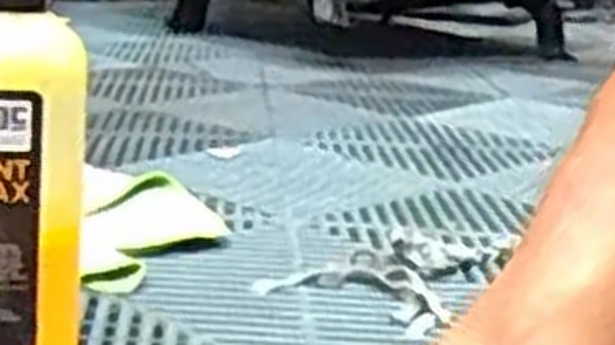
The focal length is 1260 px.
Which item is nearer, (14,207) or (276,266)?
(14,207)

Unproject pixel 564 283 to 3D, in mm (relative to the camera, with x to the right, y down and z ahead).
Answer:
(52, 23, 263)

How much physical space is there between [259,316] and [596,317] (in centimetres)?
45.6

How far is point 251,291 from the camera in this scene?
0.738m

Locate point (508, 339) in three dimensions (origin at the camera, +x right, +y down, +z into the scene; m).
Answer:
(0.041, 0.034, 0.261)

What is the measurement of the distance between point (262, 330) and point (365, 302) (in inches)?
2.99

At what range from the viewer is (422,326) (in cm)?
70.1

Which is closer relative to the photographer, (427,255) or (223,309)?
(223,309)

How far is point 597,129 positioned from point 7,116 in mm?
318

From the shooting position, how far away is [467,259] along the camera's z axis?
2.682 feet

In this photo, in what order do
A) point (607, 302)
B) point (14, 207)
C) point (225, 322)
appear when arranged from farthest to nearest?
point (225, 322), point (14, 207), point (607, 302)

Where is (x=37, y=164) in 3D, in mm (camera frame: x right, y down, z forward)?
(-118, -3, 543)

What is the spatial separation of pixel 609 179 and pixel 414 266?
0.517m

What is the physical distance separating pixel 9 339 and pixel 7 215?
0.057 meters

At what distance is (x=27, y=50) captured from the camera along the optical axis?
543mm

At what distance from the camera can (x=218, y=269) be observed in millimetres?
771

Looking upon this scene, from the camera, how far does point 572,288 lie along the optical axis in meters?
0.263

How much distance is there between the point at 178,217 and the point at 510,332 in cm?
58.2

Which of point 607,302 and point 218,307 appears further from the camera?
point 218,307

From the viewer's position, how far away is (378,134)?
3.898 ft

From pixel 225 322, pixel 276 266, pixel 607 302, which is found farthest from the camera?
pixel 276 266

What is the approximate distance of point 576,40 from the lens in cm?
179.4

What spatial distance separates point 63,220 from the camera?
565 mm
